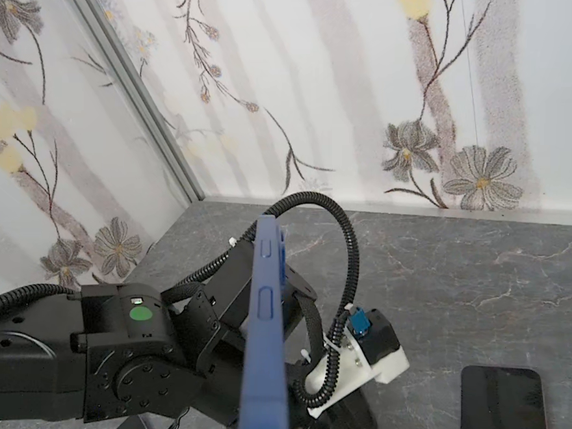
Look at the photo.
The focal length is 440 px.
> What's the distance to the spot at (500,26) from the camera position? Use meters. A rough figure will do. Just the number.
0.51
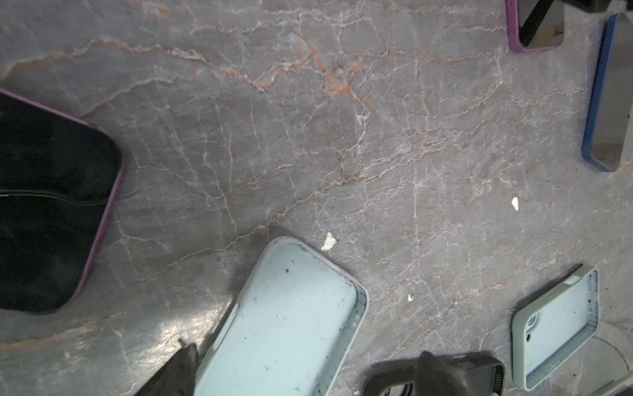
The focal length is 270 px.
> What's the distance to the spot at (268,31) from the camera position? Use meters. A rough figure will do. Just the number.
0.14
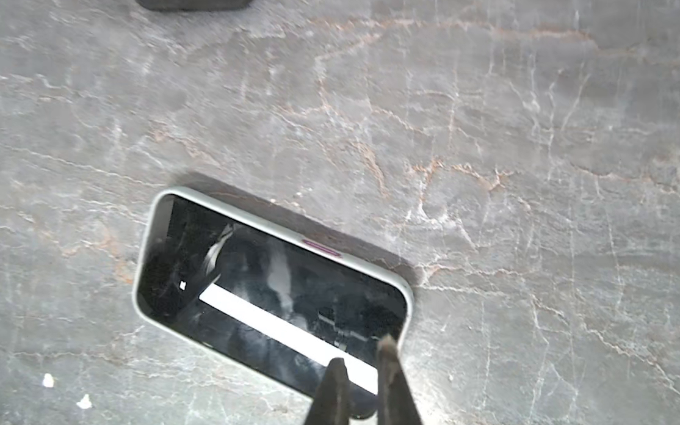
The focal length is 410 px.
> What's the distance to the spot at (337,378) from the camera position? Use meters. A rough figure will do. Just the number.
0.09
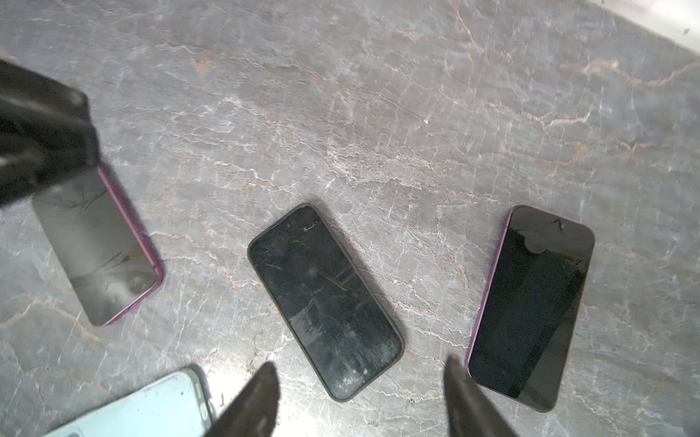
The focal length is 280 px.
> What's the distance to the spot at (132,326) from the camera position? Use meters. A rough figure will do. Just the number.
0.26
